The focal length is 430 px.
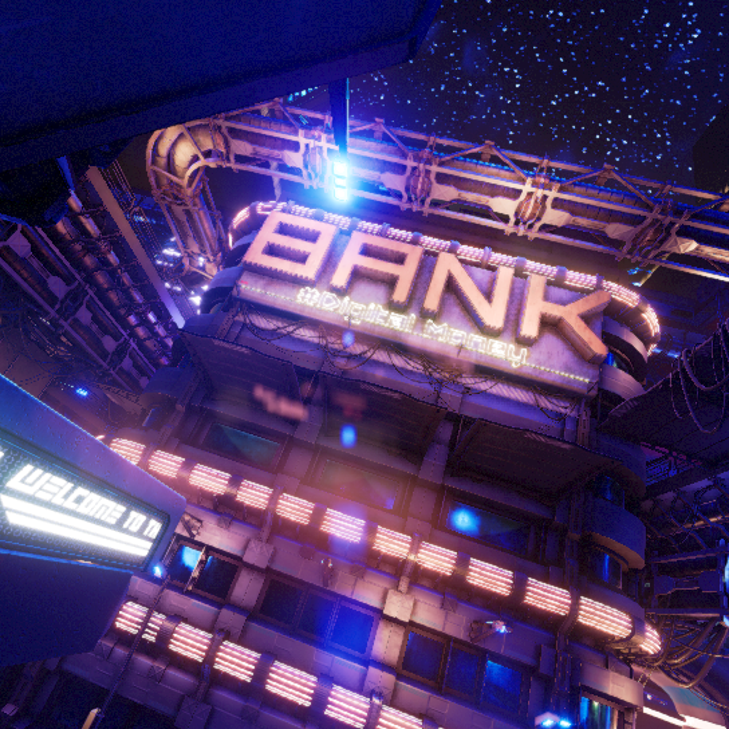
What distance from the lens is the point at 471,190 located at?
783 inches

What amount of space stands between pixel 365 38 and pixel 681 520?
2254 cm

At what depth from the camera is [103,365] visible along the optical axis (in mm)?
24295

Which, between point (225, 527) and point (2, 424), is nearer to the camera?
point (2, 424)

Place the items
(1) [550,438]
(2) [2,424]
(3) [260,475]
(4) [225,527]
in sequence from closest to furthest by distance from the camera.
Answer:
1. (2) [2,424]
2. (1) [550,438]
3. (4) [225,527]
4. (3) [260,475]

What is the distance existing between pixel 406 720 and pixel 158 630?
7699 mm

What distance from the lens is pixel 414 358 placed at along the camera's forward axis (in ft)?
60.0

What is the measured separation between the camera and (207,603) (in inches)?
539

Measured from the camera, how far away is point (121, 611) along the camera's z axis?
12.7m

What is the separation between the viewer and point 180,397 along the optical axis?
17.0 meters

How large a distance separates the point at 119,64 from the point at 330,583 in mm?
14573

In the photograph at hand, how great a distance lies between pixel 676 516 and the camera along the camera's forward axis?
1909 cm

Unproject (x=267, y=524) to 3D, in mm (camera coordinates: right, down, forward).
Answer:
(-3421, 5618, 14659)

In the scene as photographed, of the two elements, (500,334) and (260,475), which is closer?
(260,475)

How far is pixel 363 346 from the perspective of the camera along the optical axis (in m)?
18.5

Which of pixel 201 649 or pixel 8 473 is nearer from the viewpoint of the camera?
pixel 8 473

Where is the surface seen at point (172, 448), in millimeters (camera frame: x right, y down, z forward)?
(-7412, 3238, 16074)

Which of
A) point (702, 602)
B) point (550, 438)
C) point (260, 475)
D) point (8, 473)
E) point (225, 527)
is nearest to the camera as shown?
point (8, 473)

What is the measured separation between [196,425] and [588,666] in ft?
52.6

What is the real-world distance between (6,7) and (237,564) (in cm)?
1560

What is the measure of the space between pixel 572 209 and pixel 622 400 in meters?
8.45

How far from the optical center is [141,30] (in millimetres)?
2611

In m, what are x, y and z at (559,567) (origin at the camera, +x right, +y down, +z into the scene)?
(6.61, 6.94, 14.62)
